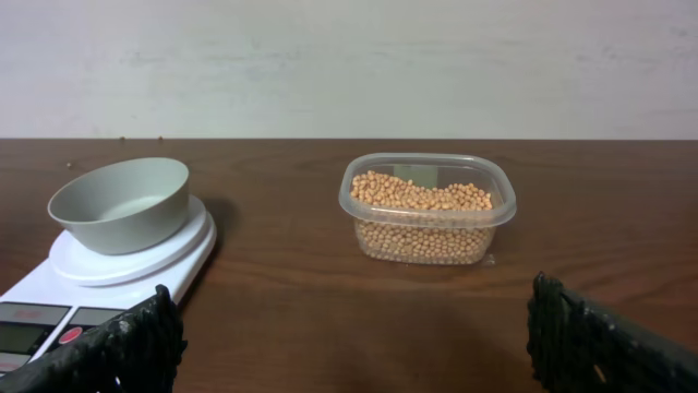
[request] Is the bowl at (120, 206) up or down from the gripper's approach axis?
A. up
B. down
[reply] B. down
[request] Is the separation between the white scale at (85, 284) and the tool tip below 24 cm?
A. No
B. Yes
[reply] A. No
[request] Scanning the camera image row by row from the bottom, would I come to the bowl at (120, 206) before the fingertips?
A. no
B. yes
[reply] A. no
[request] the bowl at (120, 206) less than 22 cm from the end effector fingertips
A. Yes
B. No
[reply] B. No
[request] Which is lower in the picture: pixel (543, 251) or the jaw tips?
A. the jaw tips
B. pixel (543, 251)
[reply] A. the jaw tips
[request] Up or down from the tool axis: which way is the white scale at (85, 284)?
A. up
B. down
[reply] B. down
